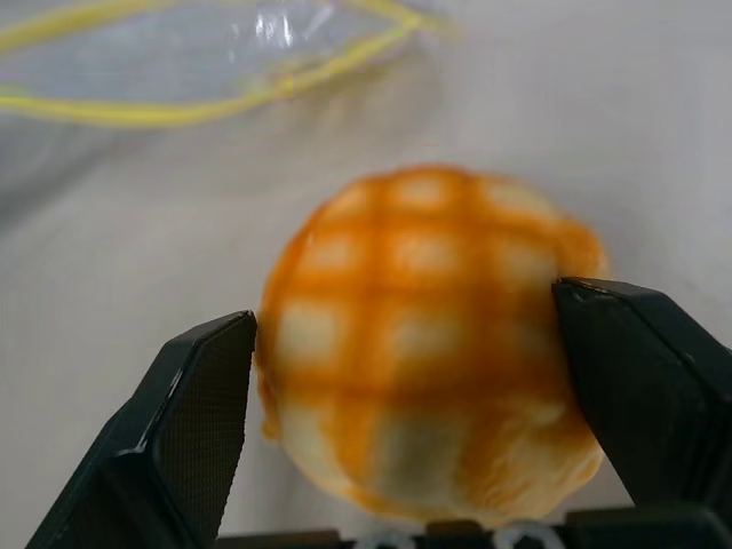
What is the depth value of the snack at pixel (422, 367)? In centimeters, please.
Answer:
Approx. 7.7 centimeters.
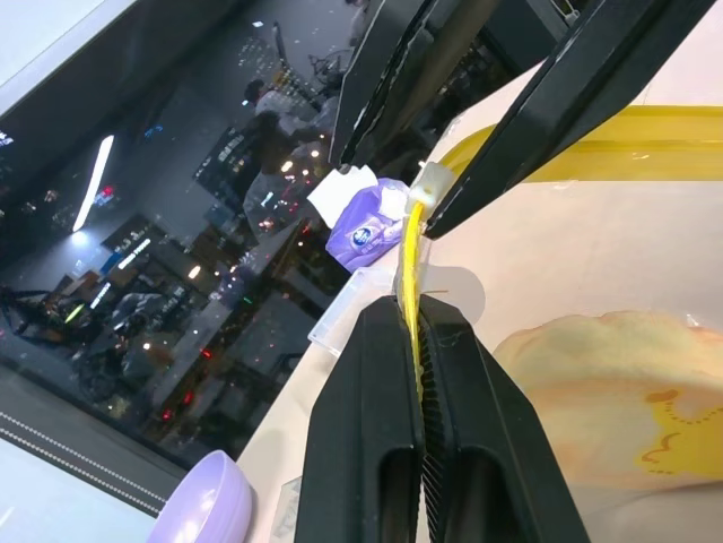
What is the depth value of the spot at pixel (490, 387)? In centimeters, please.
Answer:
Approx. 6.7 centimeters.
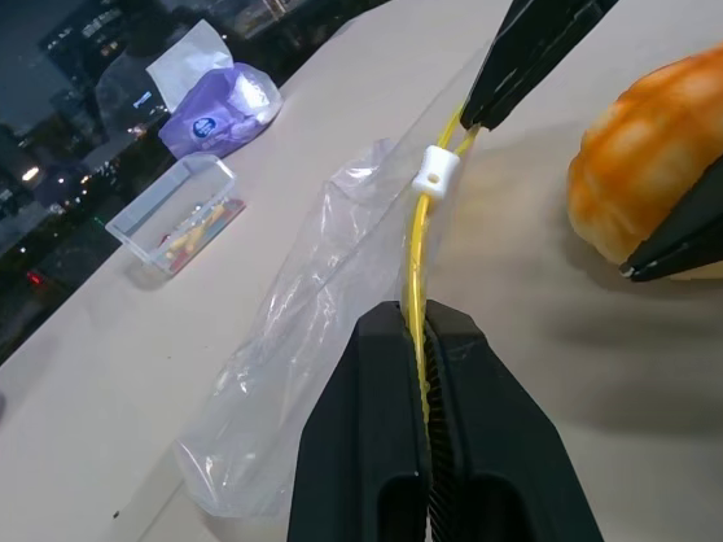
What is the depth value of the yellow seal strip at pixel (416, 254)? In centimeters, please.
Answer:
Approx. 9.2 centimeters.
